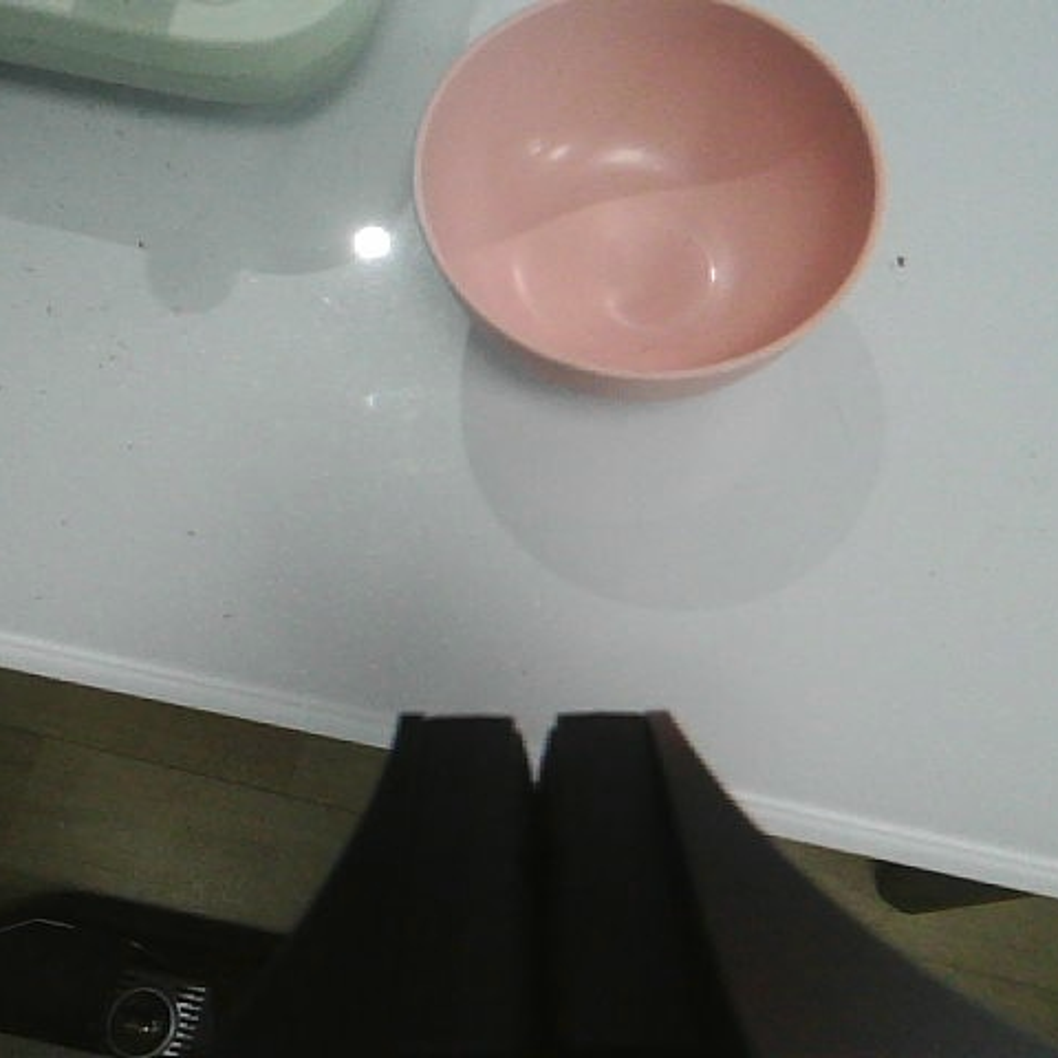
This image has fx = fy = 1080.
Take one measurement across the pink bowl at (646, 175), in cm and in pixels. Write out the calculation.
Actual size ≈ 13.4 cm
Opposite edges: (417, 190), (880, 190)
Size in the image = 880 - 417 = 463 px
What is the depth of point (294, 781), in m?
1.066
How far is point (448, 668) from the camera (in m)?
0.324
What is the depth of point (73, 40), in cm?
33.9
